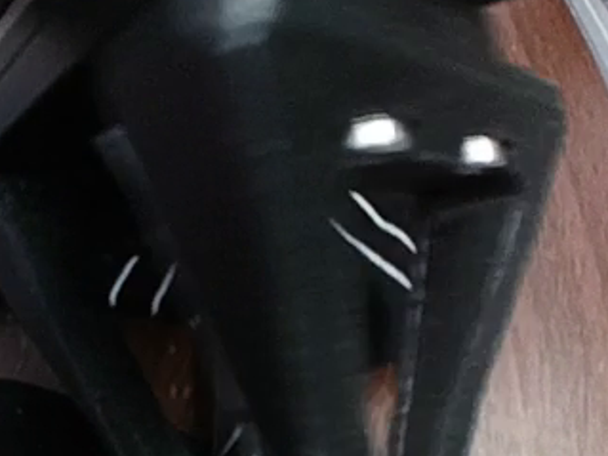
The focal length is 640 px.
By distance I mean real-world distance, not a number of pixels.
[INFO] point-to-point distance the spot at pixel [448, 455]–the spot at pixel [565, 332]: 81 millimeters.
[INFO] the spot at pixel [565, 332] depth from viewpoint: 147 millimeters.
[INFO] the spot at pixel [555, 378] camera depth: 138 millimeters.
[INFO] distance from camera to the spot at pixel [448, 455]: 80 millimeters.
[INFO] the spot at pixel [286, 451] ↔ the spot at pixel [439, 134] distance: 37 millimeters.
[INFO] the spot at pixel [439, 134] camera distance: 68 millimeters.
[INFO] the spot at pixel [286, 451] depth (from camera): 63 millimeters.
